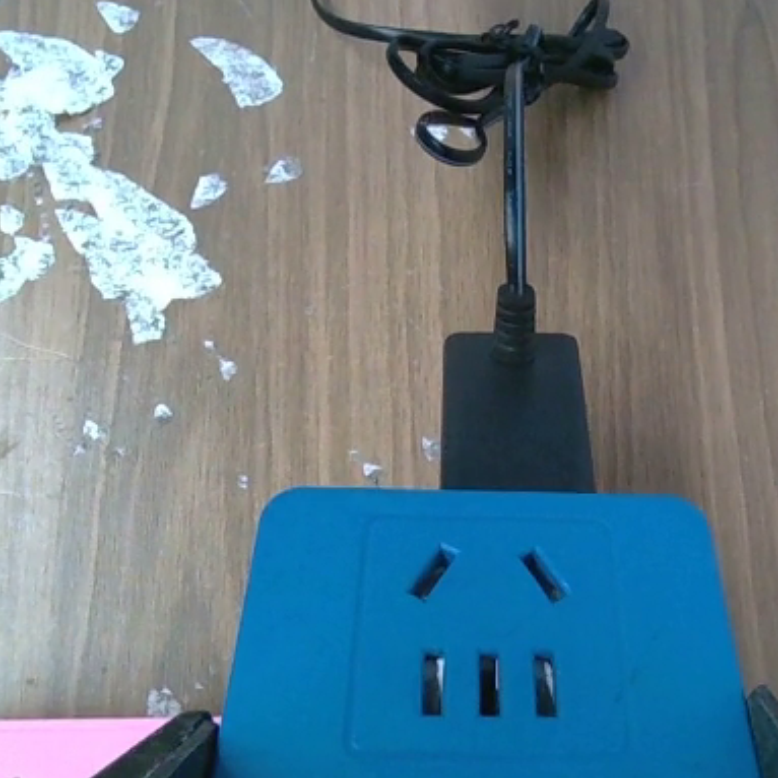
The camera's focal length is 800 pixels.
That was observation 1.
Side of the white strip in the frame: left.
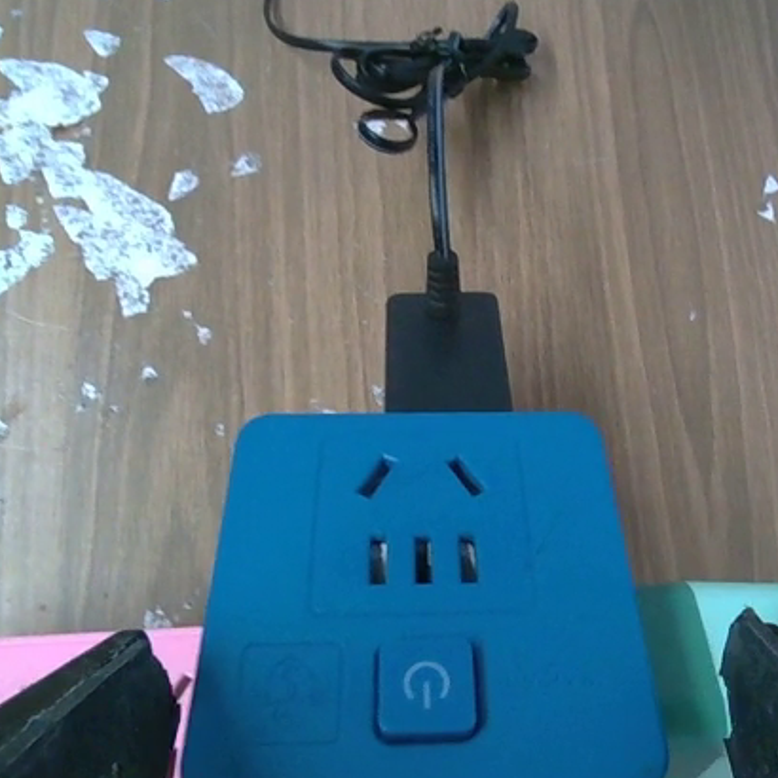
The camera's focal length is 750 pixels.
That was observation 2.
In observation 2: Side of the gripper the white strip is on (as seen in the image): left
